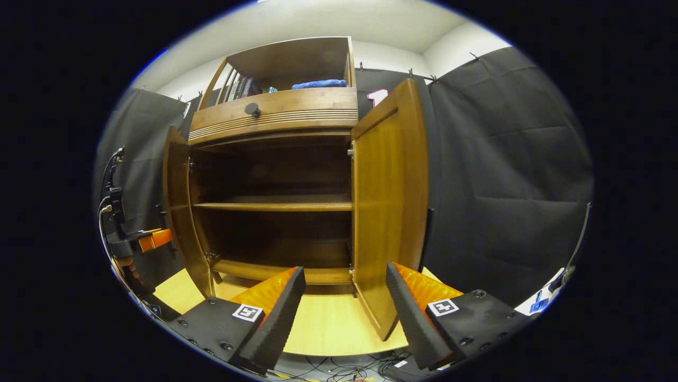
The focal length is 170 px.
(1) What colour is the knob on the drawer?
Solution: The drawer's knob is black.
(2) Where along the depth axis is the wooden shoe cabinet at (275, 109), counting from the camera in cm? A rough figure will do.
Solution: That's 40 cm.
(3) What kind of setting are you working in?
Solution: You're in an indoor workspace with black sheeting hung around a wooden cabinet.
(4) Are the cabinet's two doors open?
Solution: Yes, both are open.
